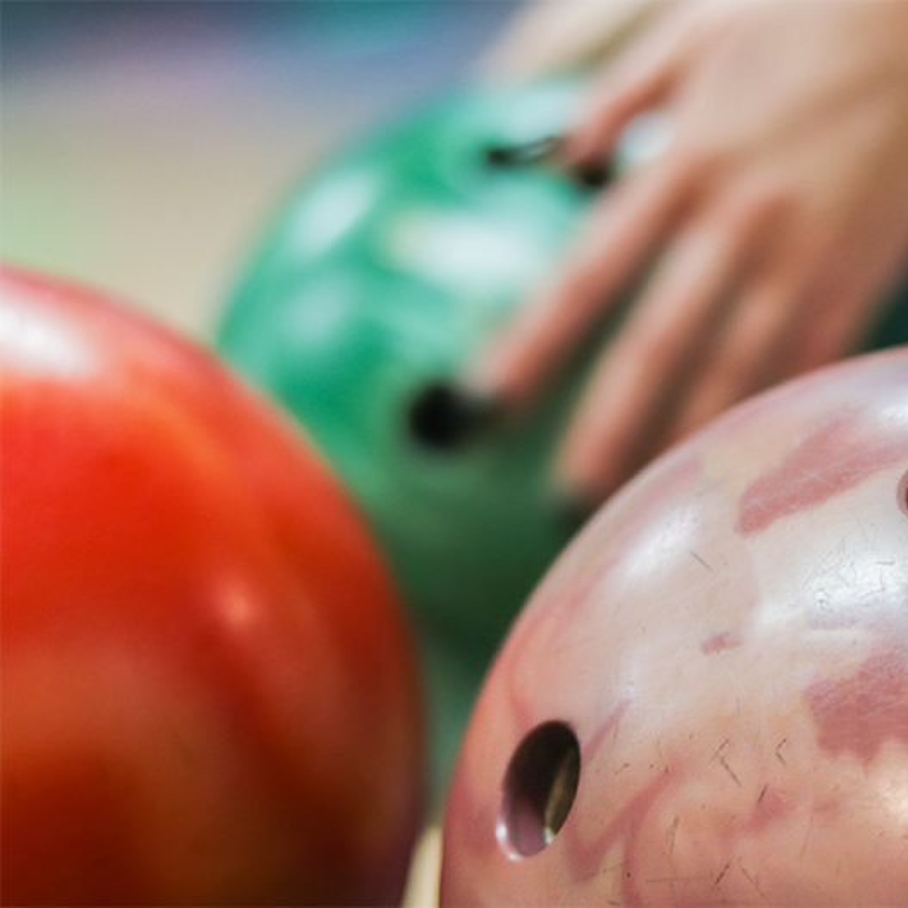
Q: camera-to-surface at (612, 6) minus camera-to-green bowling ball at (409, 342)?
A. 1 cm
B. 6 cm
C. 3 cm
D. 13 cm
A: D
Q: For this image, determine the depth of the surface at (826, 183).
A. 144 cm
B. 71 cm
A: B
Q: So how far away from us is the surface at (612, 440) in this picture?
A. 69 cm
B. 299 cm
C. 33 cm
D. 144 cm
A: A
Q: What depth does the camera see the surface at (328, 278) at?
A. 34 cm
B. 74 cm
A: B
Q: What's the straight distance from the green bowling ball at (409, 342) over to the surface at (826, 183)?
A. 7 cm
B. 13 cm
A: B
Q: Determine the distance from the surface at (612, 440) to the surface at (328, 278).
A. 11 cm
B. 6 cm
A: A
